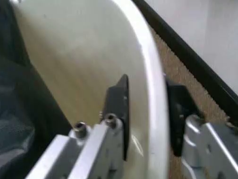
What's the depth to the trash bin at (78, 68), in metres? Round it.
Approximately 0.19 metres.
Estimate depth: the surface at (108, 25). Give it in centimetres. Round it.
Approximately 14 centimetres.
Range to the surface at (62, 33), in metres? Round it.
Approximately 0.17 metres.
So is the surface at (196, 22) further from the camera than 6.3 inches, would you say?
Yes.
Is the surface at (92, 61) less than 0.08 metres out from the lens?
No.
